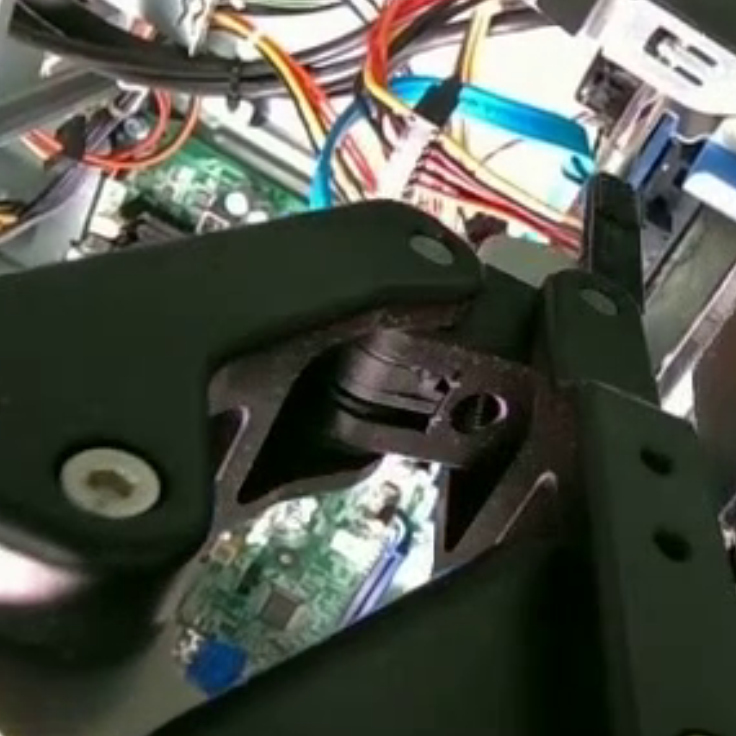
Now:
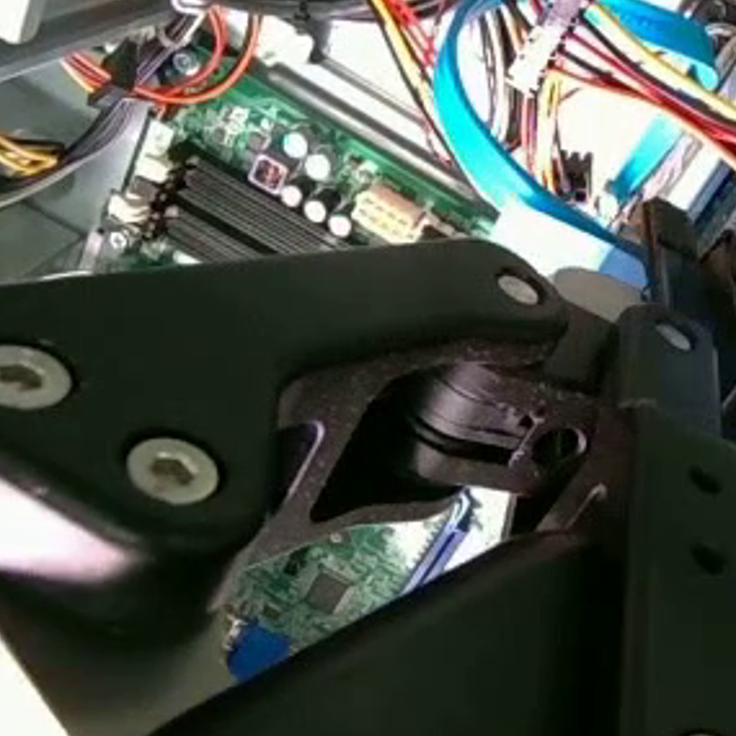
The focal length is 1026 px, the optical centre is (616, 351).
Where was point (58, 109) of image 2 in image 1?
[22, 167]
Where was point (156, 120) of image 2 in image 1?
[109, 178]
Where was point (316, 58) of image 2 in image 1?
[256, 121]
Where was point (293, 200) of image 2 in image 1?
hidden
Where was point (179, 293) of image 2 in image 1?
on the gripper
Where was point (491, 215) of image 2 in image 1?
hidden
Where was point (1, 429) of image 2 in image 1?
on the gripper
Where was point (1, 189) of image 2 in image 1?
out of view
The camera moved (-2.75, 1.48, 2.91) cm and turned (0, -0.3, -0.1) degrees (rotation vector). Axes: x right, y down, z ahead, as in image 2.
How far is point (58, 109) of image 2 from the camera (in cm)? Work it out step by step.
In image 1: (22, 167)
Lens distortion: small
With the camera's turn undone = (22, 167) rotated by (0, 0.3, 0.1) degrees = (29, 167)
Parallax in y = 167 − 109 = 58 px
Pixels from centre = 167 − 351 = -184 px
Depth = (focal length × move down − pixels from centre × move ahead) ÷ parallax = (1026 × 1.48 − (-184) × 2.91) ÷ 58 = (1518.48 − (-535.44)) ÷ 58 = 2053.92 ÷ 58 = 35.4 cm
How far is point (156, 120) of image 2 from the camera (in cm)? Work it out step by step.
In image 1: (109, 178)
Lens distortion: small
With the camera's turn undone = (109, 178) rotated by (0, 0.3, 0.1) degrees = (116, 178)
Parallax in y = 178 − 120 = 58 px
Pixels from centre = 178 − 351 = -173 px
Depth = (focal length × move down − pixels from centre × move ahead) ÷ parallax = (1026 × 1.48 − (-173) × 2.91) ÷ 58 = (1518.48 − (-503.43)) ÷ 58 = 2021.91 ÷ 58 = 34.9 cm
